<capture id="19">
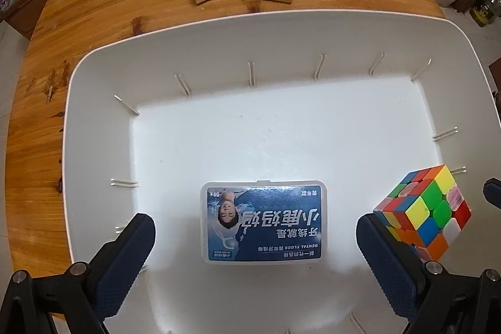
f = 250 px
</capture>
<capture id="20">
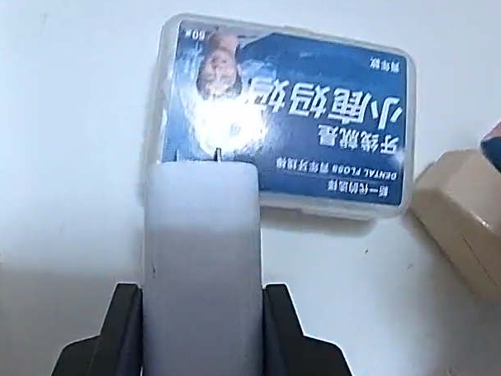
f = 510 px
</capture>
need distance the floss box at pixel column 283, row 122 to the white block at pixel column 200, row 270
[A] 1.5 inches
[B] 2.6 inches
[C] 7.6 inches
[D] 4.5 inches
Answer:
B
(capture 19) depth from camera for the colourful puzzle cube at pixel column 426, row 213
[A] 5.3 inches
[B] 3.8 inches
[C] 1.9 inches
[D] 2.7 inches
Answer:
A
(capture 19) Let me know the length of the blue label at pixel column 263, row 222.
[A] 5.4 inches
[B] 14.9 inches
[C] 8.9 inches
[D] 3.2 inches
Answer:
D
